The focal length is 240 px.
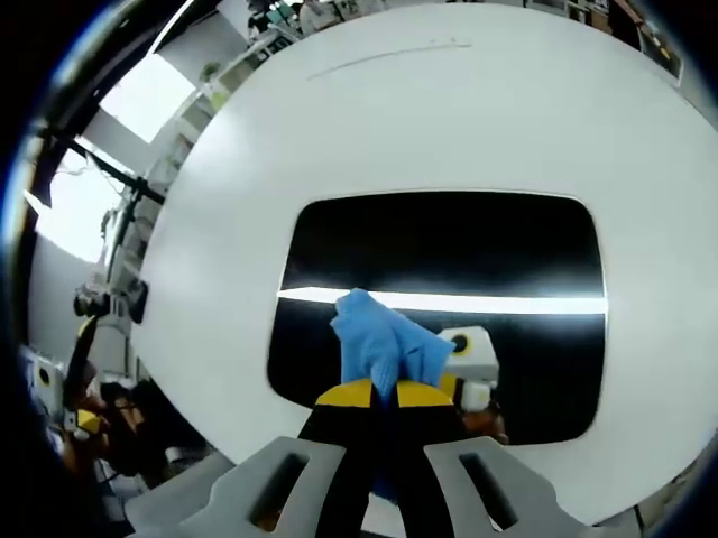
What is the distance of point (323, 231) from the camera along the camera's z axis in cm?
17.7

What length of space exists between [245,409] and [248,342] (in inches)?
2.50

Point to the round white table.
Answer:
[337,124]

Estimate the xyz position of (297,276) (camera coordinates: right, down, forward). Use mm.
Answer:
(-58, 1, 174)

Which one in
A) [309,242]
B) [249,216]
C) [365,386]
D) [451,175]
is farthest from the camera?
[249,216]

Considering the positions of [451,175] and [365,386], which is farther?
[451,175]

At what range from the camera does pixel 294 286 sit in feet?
0.566

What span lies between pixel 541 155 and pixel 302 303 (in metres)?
0.221

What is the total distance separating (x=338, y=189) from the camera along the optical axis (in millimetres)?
191

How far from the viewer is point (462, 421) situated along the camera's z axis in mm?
69

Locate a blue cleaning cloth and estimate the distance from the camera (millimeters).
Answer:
[376,336], 112 millimeters

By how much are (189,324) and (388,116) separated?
0.333 metres

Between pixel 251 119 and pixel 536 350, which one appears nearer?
pixel 536 350

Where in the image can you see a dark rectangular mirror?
[449, 252]

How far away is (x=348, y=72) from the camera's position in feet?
0.900

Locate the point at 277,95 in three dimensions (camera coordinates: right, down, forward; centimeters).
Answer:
(-18.9, -35.3, 34.0)

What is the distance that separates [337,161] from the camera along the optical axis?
203 mm

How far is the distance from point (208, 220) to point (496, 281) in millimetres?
349

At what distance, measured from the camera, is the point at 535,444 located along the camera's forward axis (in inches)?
3.40

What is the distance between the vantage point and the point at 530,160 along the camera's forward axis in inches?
5.47
